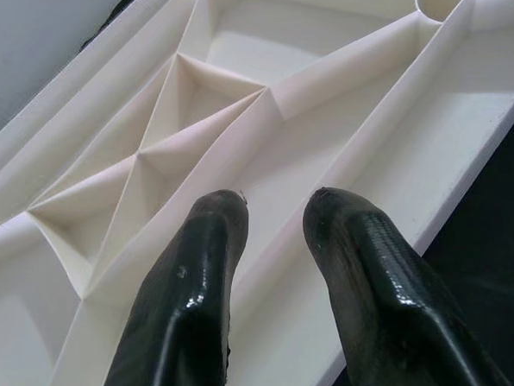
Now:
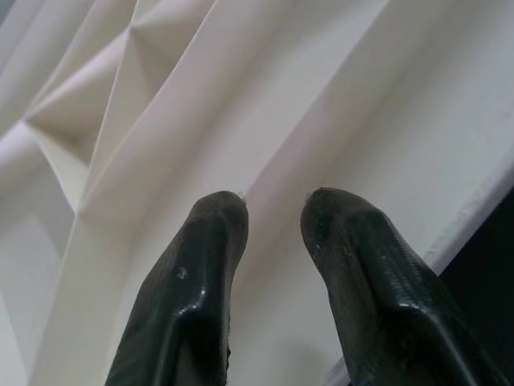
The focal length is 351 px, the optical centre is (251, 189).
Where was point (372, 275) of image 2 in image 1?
on the gripper
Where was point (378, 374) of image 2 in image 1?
on the gripper
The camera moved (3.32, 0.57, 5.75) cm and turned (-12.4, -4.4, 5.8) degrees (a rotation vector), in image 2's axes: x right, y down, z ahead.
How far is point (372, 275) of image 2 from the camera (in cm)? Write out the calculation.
Same point in image 1: it moves with the camera, so can't triangulate
Estimated depth ~ 6.2 cm
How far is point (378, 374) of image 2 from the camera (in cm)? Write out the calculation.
Same point in image 1: it moves with the camera, so can't triangulate
Estimated depth ~ 6.3 cm
